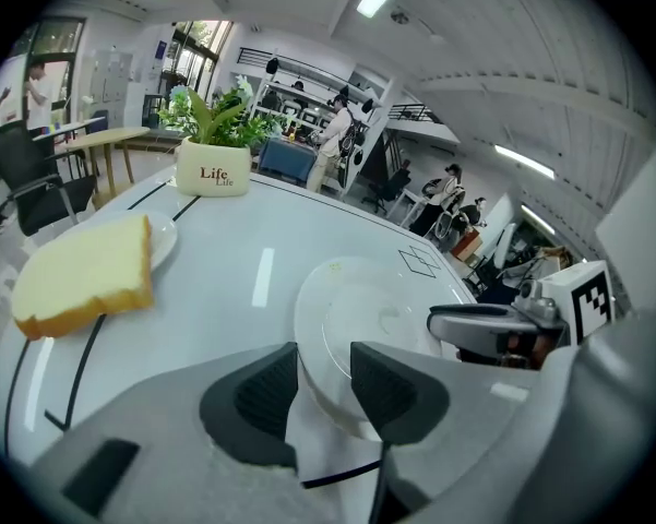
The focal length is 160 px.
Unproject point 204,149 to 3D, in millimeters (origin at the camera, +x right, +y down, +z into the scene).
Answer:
(-167, -154, 165)

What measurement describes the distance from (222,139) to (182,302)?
245 millimetres

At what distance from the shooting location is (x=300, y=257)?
0.20 meters

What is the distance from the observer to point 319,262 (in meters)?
0.21

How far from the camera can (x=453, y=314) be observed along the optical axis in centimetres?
13.6

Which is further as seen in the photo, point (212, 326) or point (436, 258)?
point (436, 258)

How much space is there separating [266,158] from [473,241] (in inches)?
209.19

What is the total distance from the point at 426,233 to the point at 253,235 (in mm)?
3334

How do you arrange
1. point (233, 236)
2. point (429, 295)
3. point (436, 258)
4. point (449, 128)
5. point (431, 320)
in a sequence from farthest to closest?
point (449, 128), point (436, 258), point (429, 295), point (233, 236), point (431, 320)

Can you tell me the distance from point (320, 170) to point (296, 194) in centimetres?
176.9

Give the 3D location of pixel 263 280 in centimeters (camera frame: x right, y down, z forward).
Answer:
(-6.4, 1.8, 15.7)

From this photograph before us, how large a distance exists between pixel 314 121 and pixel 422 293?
10.100ft

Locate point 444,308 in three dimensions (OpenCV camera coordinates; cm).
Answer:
(13.2, 5.2, 16.1)

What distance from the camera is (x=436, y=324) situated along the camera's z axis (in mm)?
139

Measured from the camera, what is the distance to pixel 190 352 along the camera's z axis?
0.09 m

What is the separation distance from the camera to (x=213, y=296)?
12.2 centimetres

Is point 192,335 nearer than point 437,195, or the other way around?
point 192,335

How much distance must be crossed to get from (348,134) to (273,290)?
2.09 metres

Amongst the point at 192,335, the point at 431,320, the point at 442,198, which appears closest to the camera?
the point at 192,335

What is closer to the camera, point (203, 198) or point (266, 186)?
point (203, 198)

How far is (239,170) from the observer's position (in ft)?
0.72

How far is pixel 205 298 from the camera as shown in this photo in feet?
0.39

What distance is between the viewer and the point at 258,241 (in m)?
0.19
